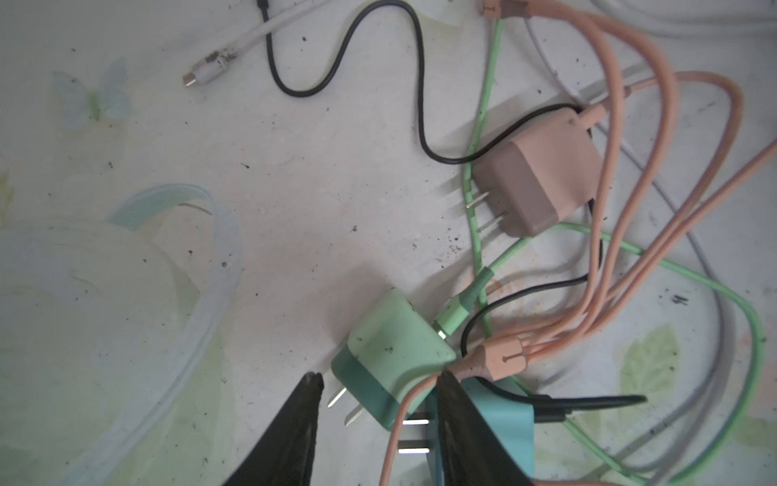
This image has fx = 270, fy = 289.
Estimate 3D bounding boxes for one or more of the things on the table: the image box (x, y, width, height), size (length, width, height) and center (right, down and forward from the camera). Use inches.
- pink charger: [473, 108, 130, 129]; [1.9, 1.6, 1.0]; [2.8, -1.2, 5.3] in

